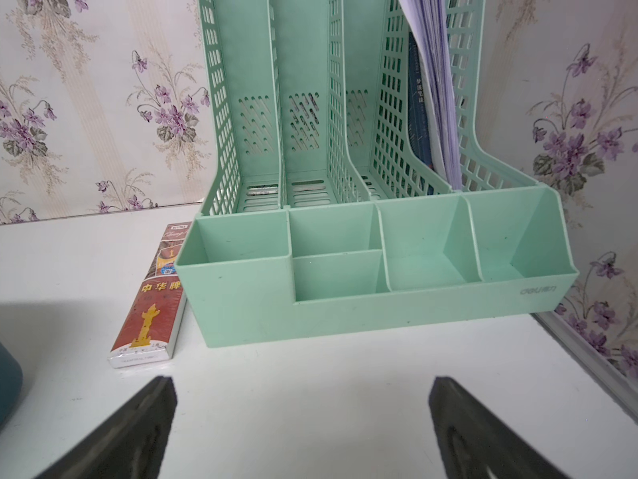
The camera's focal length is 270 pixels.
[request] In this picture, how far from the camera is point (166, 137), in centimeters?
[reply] 42.5 centimeters
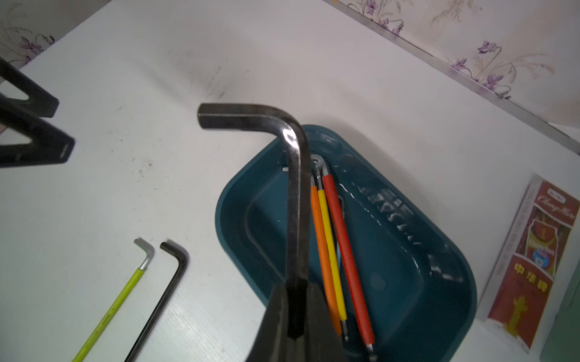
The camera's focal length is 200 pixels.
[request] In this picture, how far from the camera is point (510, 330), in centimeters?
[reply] 22.1 centimeters
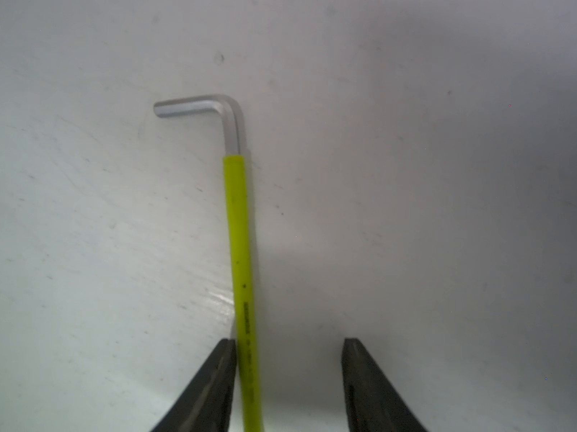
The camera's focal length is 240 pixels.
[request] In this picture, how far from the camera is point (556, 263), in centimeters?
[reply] 9.2 centimeters
